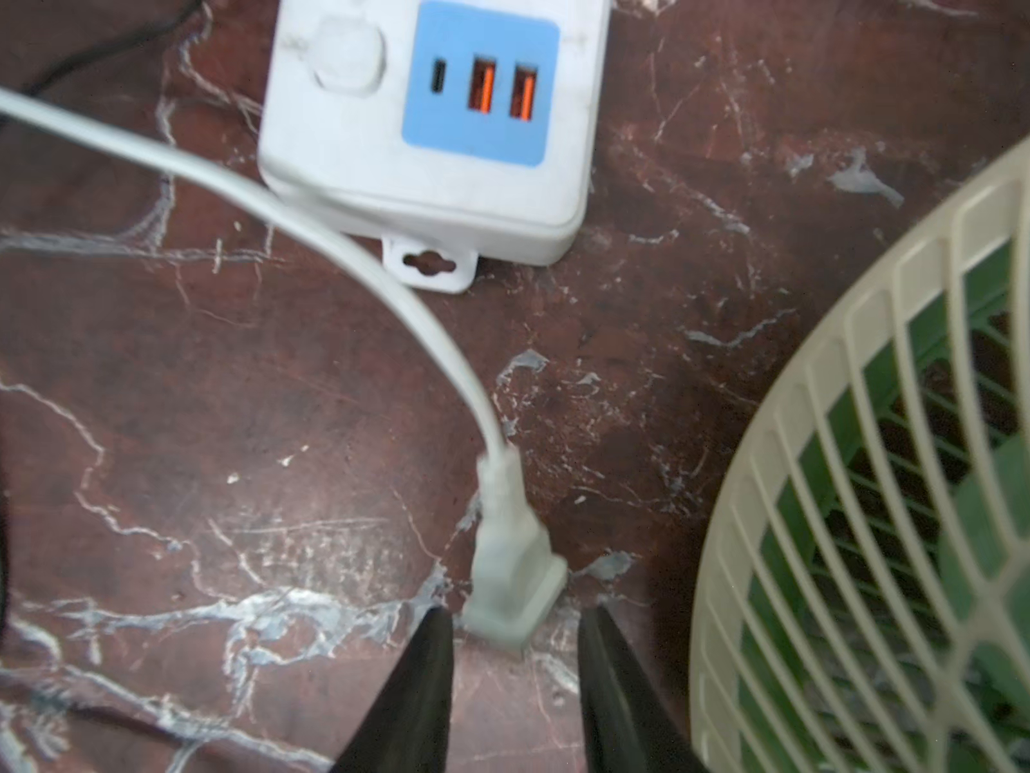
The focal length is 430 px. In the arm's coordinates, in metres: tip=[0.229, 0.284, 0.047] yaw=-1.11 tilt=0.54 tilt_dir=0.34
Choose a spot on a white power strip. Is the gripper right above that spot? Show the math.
White power strip: pixel (432, 103)
Spot straight below the gripper: (509, 570)
Offset right in the picture ~ -0.020 m
Offset up in the picture ~ 0.113 m
Picture right, in the arm's axes = (cos(yaw), sin(yaw)) = (cos(-1.11), sin(-1.11)) = (0.445, -0.896)
Picture up, in the arm's axes = (-sin(yaw), cos(yaw)) = (0.896, 0.445)
Move = offset right * picture right + offset up * picture up = -0.020 * (0.445, -0.896) + 0.113 * (0.896, 0.445) = (0.092, 0.068) m
Target = tip + move = (0.229, 0.284) + (0.092, 0.068) = (0.321, 0.352) m
Distance to move = sqrt(0.092**2 + 0.068**2) = 0.114 m
Lined up (within 0.02 m)? 0.114 >= 0.02, so no
